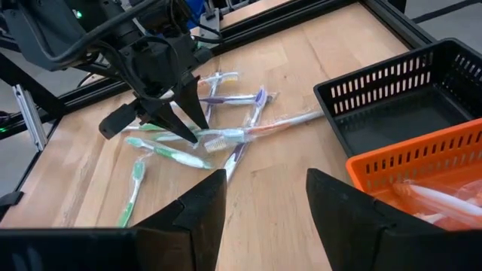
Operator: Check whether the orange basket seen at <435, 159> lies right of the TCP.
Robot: yes
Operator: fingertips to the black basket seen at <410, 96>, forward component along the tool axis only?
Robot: 19.4 centimetres
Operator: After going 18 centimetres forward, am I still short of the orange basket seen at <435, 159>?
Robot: no
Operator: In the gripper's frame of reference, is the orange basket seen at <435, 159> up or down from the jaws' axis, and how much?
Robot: 3.8 centimetres down
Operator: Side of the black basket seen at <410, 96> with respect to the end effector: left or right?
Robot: right
